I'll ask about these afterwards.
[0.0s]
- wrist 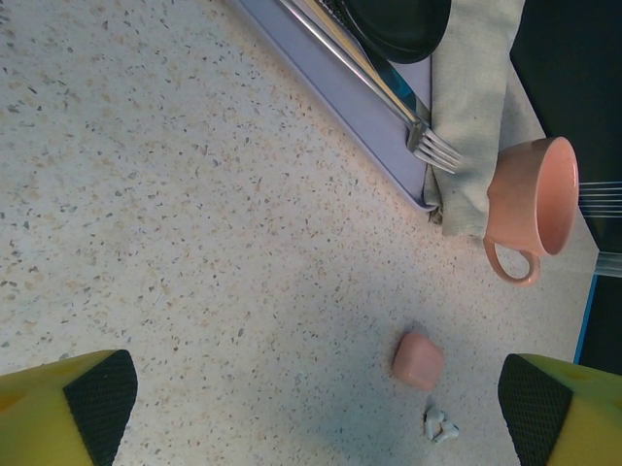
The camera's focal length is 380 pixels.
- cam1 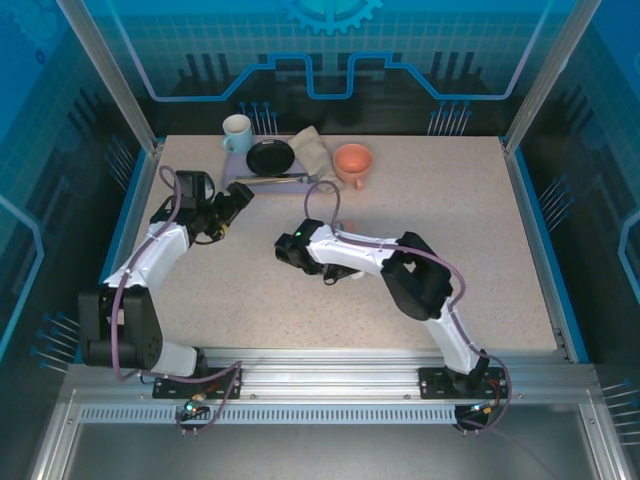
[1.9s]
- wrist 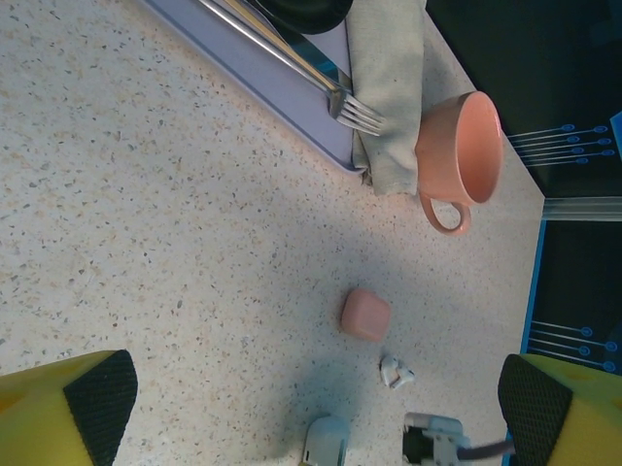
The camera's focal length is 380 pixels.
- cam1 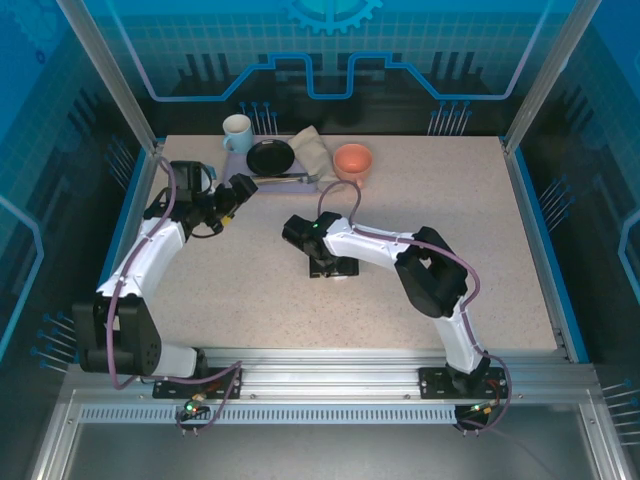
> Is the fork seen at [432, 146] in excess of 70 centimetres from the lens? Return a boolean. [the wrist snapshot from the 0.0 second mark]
False
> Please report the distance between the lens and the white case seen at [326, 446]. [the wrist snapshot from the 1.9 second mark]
About 33.4 centimetres
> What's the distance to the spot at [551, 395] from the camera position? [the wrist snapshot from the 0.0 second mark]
About 7.3 centimetres
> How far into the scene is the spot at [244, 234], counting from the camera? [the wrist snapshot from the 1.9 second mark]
About 28.8 centimetres
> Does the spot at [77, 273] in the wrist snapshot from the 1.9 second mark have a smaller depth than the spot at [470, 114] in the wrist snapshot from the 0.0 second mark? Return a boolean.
True
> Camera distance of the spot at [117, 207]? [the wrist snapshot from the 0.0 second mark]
About 18.8 centimetres
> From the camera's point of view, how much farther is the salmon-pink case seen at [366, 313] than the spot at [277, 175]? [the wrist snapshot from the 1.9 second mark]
About 5.3 centimetres
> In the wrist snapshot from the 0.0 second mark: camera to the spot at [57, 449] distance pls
About 6.9 centimetres
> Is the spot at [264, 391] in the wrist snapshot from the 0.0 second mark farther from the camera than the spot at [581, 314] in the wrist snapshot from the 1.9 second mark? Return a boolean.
False
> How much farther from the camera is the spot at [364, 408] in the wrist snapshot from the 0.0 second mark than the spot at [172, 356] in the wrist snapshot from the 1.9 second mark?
6.9 centimetres
